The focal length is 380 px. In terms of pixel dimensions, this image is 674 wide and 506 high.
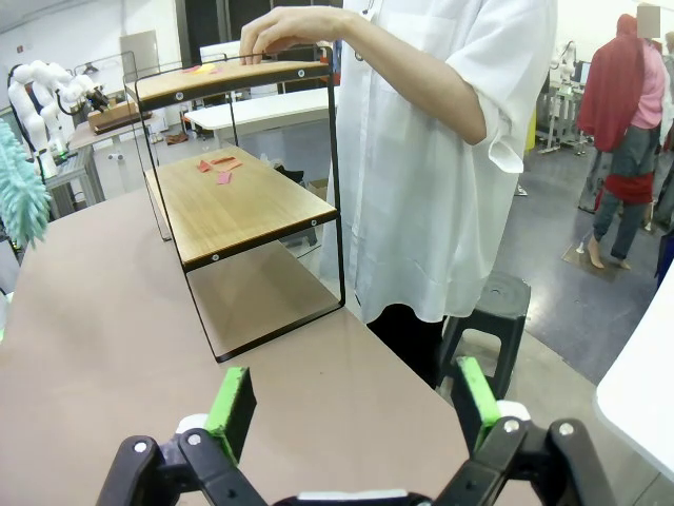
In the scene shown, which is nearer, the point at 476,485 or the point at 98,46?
the point at 476,485

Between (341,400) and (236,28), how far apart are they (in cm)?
788.9

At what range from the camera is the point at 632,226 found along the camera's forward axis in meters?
1.720

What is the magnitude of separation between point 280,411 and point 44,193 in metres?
0.417

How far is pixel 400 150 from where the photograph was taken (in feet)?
1.770

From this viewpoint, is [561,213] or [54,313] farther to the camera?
[561,213]

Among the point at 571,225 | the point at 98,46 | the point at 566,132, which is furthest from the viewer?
the point at 98,46

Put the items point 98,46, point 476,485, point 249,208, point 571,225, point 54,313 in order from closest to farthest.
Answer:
point 476,485
point 249,208
point 54,313
point 571,225
point 98,46

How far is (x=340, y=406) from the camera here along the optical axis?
42.2 cm

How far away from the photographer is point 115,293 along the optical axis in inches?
24.49

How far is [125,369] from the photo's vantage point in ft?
1.549

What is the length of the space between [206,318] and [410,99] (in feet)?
1.410

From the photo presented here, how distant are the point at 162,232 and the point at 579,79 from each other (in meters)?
4.586

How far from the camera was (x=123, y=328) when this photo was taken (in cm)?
54.3

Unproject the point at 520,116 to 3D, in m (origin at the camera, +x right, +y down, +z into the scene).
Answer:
(0.227, -0.181, 0.409)

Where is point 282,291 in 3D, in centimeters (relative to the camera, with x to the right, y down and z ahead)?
(-8.9, 4.7, 61.2)

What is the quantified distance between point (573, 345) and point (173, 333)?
5.275 ft

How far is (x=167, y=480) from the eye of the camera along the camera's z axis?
0.090m

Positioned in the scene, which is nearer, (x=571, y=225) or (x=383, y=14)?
(x=383, y=14)

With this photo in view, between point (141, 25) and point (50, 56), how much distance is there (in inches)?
67.93

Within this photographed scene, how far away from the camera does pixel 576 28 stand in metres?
3.208

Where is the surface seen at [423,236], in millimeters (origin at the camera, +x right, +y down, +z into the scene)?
(139, -42, 599)

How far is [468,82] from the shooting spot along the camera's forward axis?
15.83 inches
